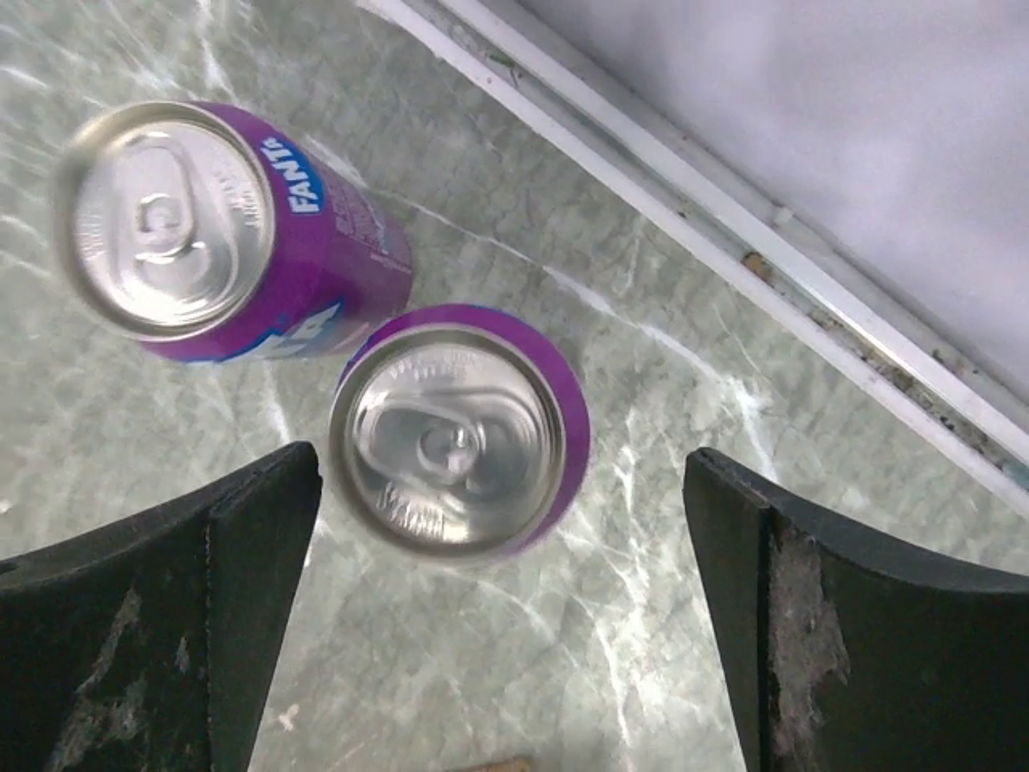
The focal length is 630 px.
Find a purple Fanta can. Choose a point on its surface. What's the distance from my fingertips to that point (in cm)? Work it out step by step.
Where the fingertips would meet: at (513, 453), depth ~ 14.9 cm
Purple Fanta can: at (216, 245), depth ~ 14.2 cm
Ahead = object depth - fingertip depth = 14.2 - 14.9 = -0.7 cm
Right of the fingertips ~ -6.7 cm
Down from the fingertips ~ -4.8 cm
Distance = sqrt(ahead**2 + right**2 + down**2) = sqrt((-0.7)**2 + (-6.7)**2 + (-4.8)**2) = 8.3 cm
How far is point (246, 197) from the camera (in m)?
0.142
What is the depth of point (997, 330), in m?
0.245
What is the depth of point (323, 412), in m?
0.259
